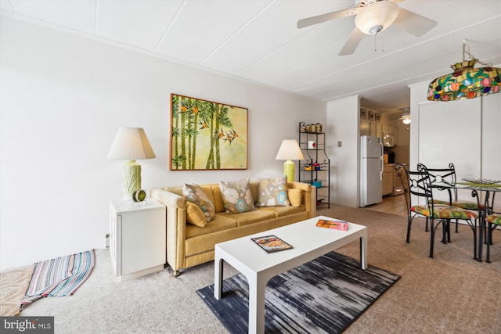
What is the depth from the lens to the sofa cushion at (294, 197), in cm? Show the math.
Opposite edges: (295, 188), (295, 206)
True size parallel to the image plane ≈ 26.7 cm
Size in pixels = 206 − 188 = 18 px
Focal length ≈ 220 px
Depth = focal length × true size ÷ size in pixels = 220 × 26.7 ÷ 18 = 326.3 cm
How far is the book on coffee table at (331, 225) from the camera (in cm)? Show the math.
Opposite edges: (317, 221), (348, 226)
True size parallel to the image plane ≈ 30.8 cm
Size in pixels = √((348 − 317)² + (226 − 221)²) = 31 px
Depth = focal length × true size ÷ size in pixels = 220 × 30.8 ÷ 31 = 218.6 cm
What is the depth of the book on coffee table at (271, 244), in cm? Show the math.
Opposite edges: (250, 239), (293, 248)
True size parallel to the image plane ≈ 33.5 cm
Size in pixels = √((293 − 250)² + (248 − 239)²) = 44 px
Depth = focal length × true size ÷ size in pixels = 220 × 33.5 ÷ 44 = 167.5 cm
